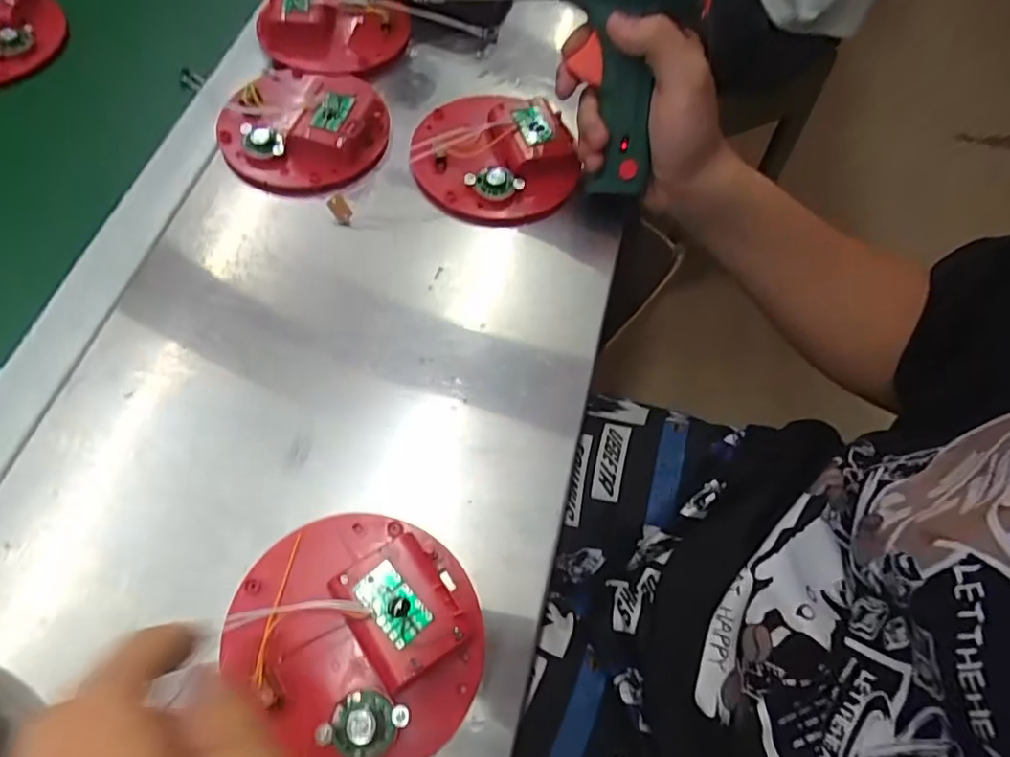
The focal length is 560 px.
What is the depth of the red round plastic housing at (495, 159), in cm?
39.1
